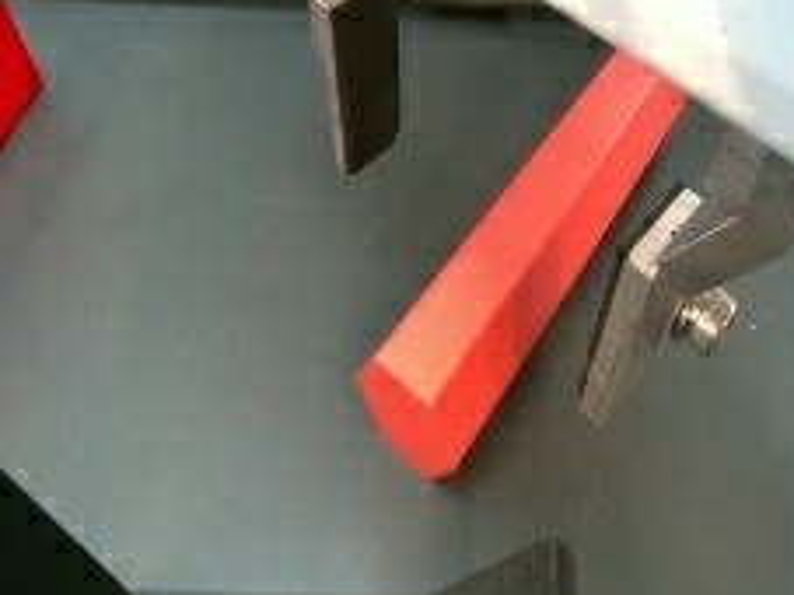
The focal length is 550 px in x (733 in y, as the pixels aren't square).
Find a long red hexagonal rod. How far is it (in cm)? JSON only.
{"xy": [435, 379], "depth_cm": 13.2}
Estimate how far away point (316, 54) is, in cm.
24.2
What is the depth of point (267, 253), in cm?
18.9
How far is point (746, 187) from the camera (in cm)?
9.0
